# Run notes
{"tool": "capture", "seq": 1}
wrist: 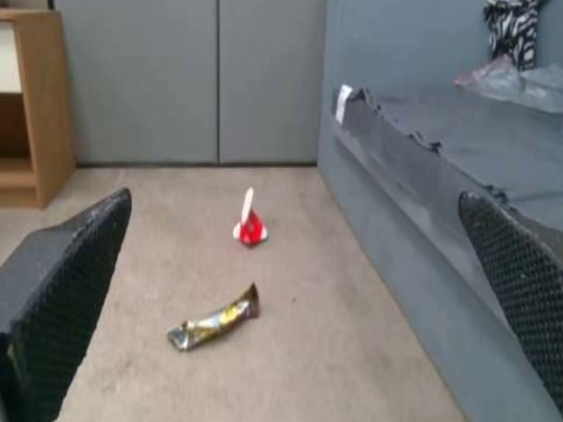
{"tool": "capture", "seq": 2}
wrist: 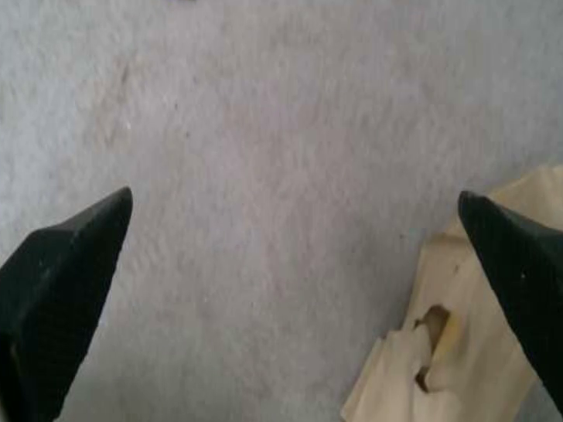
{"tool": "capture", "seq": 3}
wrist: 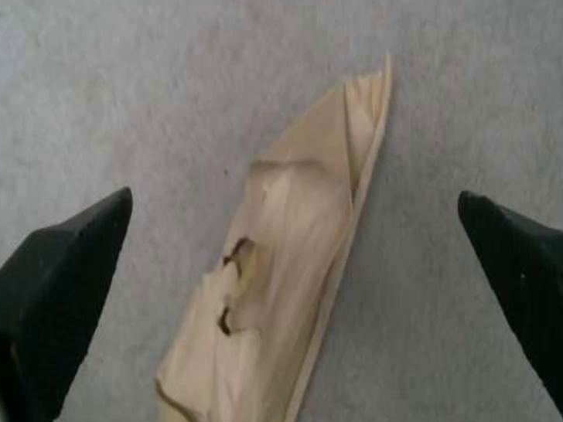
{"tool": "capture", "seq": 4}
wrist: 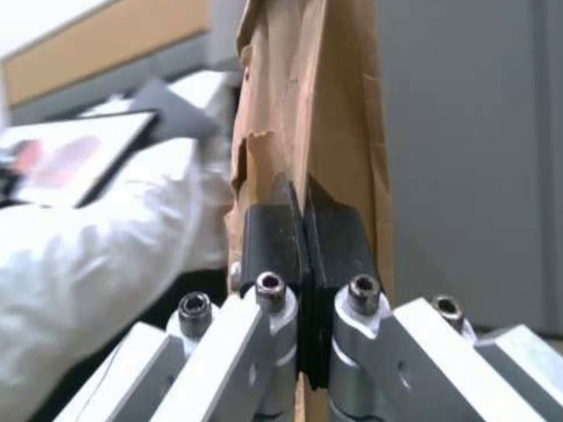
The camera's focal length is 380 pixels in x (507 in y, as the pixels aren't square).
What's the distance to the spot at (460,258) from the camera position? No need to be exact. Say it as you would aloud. one thousand two hundred forty-five millimetres
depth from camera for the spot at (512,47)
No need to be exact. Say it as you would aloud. one thousand forty millimetres
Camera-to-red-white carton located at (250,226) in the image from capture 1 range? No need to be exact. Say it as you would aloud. one thousand fifty-two millimetres
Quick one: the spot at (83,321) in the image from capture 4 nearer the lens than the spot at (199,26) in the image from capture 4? yes
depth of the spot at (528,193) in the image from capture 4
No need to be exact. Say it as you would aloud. one thousand one hundred ten millimetres
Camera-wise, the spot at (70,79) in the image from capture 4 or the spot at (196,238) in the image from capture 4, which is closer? the spot at (196,238) in the image from capture 4
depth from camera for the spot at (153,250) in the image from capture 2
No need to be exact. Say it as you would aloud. three hundred twenty-nine millimetres
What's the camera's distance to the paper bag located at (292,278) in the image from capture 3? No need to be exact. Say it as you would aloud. one hundred ninety-seven millimetres
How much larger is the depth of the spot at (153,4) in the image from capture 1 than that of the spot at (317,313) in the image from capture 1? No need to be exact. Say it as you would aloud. four hundred thirty-four millimetres
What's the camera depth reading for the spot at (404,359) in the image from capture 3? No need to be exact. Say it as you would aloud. two hundred twenty-seven millimetres
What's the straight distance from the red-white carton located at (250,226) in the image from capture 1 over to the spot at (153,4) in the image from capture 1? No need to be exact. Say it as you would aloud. seven hundred twenty millimetres
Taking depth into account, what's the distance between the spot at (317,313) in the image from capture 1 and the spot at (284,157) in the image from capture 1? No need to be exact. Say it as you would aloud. seven hundred eighty-nine millimetres
